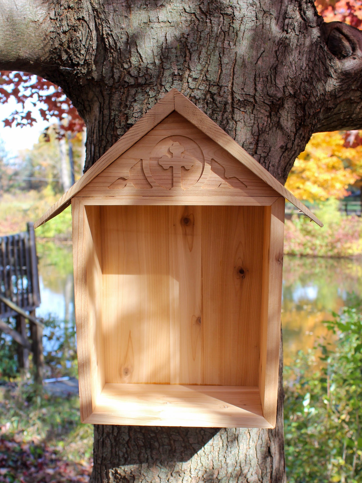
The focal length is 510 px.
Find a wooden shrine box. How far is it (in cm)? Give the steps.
Location: (177, 275)
Opposite edges: (172, 89), (182, 425)
Span in pixels = √((182 − 172)² + (425 − 89)²) = 336 px
Actual span ≈ 59.3 cm
Distance from the camera = focal length × actual span ÷ span in pixels = 510 × 59.3 ÷ 336 = 90.0 cm
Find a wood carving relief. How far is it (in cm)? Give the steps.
Location: (177, 169)
Opposite edges: (112, 182), (246, 185)
Span in pixels = √((246 − 112)² + (185 − 182)²) = 134 px
Actual span ≈ 20.2 cm
Distance from the camera = focal length × actual span ÷ span in pixels = 510 × 20.2 ÷ 134 = 76.9 cm
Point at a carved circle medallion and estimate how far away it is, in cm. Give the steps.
Location: (175, 163)
Opposite edges: (144, 170), (203, 156)
Span in pixels = √((203 − 144)² + (170 − 156)²) = 61 px
Actual span ≈ 9.2 cm
Distance from the camera = focal length × actual span ÷ span in pixels = 510 × 9.2 ÷ 61 = 76.9 cm
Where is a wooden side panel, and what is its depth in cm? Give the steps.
Location: (270, 307)
Opposite edges: (269, 421), (280, 197)
Span in pixels = √((280 − 269)² + (421 − 197)²) = 224 px
Actual span ≈ 35.0 cm
Distance from the camera = focal length × actual span ÷ span in pixels = 510 × 35.0 ÷ 224 = 79.7 cm
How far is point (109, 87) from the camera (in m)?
0.89
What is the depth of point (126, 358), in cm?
93.9
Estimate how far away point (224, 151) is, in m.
0.75
